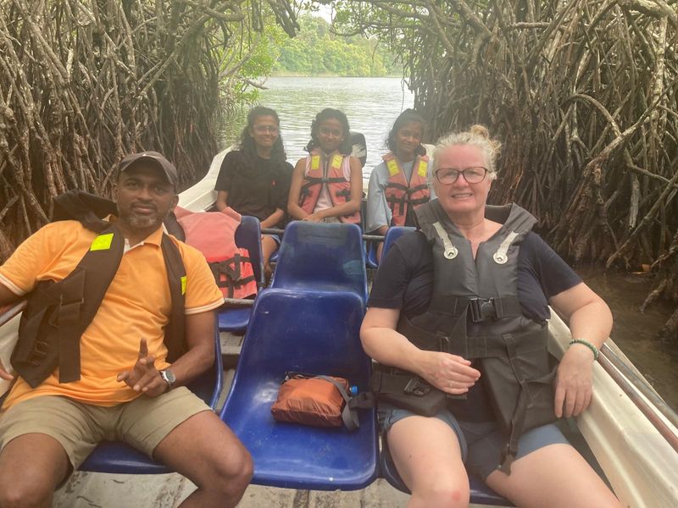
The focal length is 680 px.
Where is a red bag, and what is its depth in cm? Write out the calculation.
Position in the image: (314, 401)
Edge pixels: (278, 396), (354, 413)
Size in the image = √((354 - 278)² + (413 - 396)²) = 78 px
Physical size ≈ 20.8 cm
Depth = focal length × physical size / size in the image = 680 × 20.8 / 78 = 181.3 cm
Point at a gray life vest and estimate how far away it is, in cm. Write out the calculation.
Position in the image: (484, 319)
Edge pixels: (436, 200), (509, 472)
Size in the image = √((509 - 436)² + (472 - 200)²) = 282 px
Physical size ≈ 70.3 cm
Depth = focal length × physical size / size in the image = 680 × 70.3 / 282 = 169.5 cm
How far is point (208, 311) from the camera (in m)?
1.828
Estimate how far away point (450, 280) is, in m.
1.713
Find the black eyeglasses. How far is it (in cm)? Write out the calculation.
Position in the image: (455, 173)
Edge pixels: (436, 176), (486, 173)
Size in the image = √((486 - 436)² + (176 - 173)²) = 50 px
Physical size ≈ 13.4 cm
Depth = focal length × physical size / size in the image = 680 × 13.4 / 50 = 182.2 cm
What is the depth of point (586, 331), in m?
1.698
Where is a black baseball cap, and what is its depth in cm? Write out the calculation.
Position in the image: (152, 159)
Edge pixels: (125, 157), (176, 172)
Size in the image = √((176 - 125)² + (172 - 157)²) = 53 px
Physical size ≈ 14.4 cm
Depth = focal length × physical size / size in the image = 680 × 14.4 / 53 = 184.8 cm
